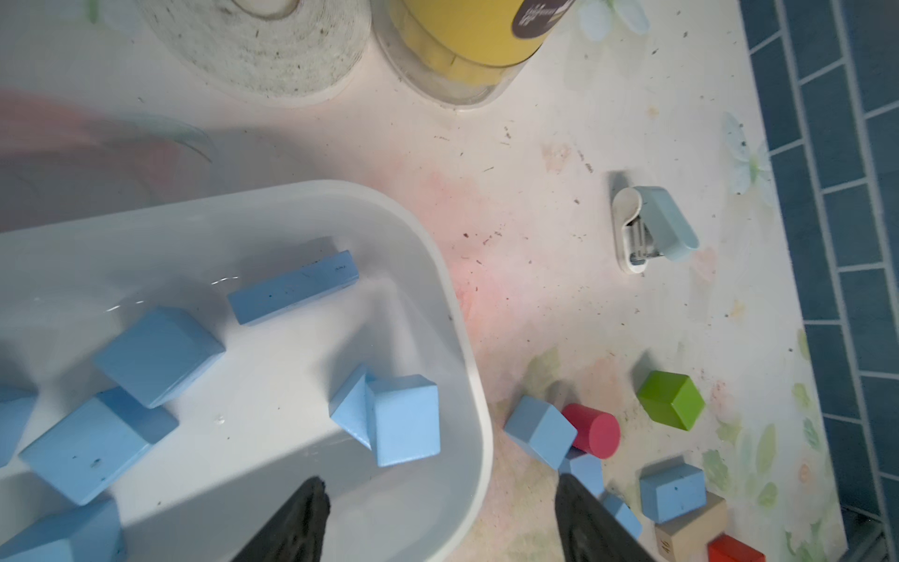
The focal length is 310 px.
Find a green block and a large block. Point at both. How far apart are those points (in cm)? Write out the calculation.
Green block: at (669, 396), depth ≈ 24.7 cm
Large block: at (332, 274), depth ≈ 16.1 cm
Offset in the image plane ≈ 25.0 cm
Depth offset = 24.7 − 16.1 = 8.6 cm
Total distance = √(offset in the image plane² + depth offset²) = √(25.0² + 8.6²) = 26.4 cm
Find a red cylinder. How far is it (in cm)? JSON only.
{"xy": [597, 426], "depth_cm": 21.5}
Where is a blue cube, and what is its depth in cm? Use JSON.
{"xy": [85, 451], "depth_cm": 12.2}
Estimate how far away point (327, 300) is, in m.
0.179
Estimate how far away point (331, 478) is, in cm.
17.7
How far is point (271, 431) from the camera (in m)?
0.168
